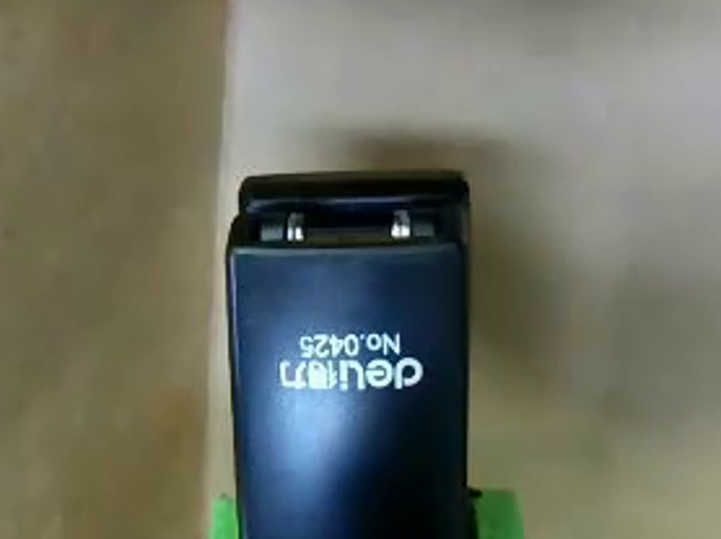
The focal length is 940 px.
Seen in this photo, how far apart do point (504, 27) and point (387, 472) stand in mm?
100

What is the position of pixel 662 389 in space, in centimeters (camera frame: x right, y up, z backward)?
(6.1, -2.4, -18.3)

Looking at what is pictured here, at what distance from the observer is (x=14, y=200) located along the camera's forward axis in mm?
134

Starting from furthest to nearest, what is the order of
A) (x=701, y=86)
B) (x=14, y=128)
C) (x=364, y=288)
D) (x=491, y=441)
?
(x=491, y=441) → (x=701, y=86) → (x=14, y=128) → (x=364, y=288)

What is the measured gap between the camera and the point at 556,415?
0.191 m

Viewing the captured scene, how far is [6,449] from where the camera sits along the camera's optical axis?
5.51 inches

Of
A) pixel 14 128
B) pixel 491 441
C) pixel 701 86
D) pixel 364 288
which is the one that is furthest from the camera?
pixel 491 441

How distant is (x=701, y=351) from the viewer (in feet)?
0.586

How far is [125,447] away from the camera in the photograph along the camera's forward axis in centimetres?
17.8

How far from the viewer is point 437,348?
0.343 feet

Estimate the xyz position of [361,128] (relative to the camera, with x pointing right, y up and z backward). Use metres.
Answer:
(0.000, 0.028, -0.187)

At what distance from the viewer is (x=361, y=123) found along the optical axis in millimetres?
186

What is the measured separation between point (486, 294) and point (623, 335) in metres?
0.029

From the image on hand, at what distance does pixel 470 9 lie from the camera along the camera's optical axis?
0.175m

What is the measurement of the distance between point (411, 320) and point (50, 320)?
2.79 inches

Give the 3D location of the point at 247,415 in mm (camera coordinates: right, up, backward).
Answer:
(-13, -17, -106)

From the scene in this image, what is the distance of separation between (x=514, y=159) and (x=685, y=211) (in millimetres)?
34

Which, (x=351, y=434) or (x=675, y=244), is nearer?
(x=351, y=434)

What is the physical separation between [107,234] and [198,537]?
0.094 m

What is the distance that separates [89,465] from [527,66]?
4.35 inches

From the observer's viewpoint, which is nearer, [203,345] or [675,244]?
[675,244]

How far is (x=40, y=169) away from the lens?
0.453 ft

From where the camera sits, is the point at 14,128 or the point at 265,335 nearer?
the point at 265,335
